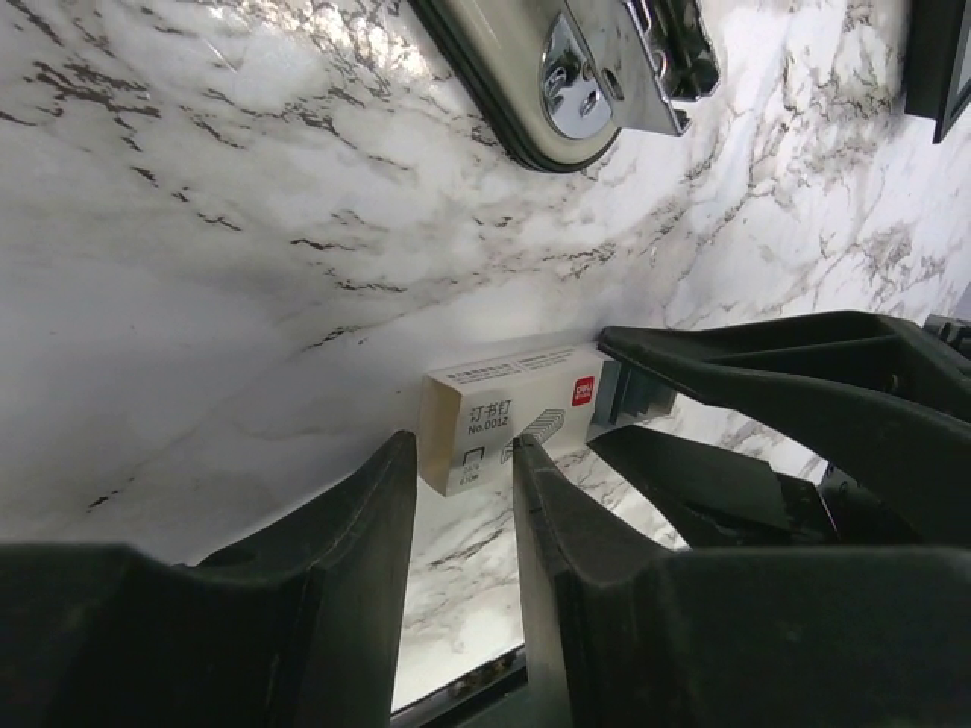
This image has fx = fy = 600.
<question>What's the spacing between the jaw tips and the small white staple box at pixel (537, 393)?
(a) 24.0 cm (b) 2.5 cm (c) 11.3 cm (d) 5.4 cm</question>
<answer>(b) 2.5 cm</answer>
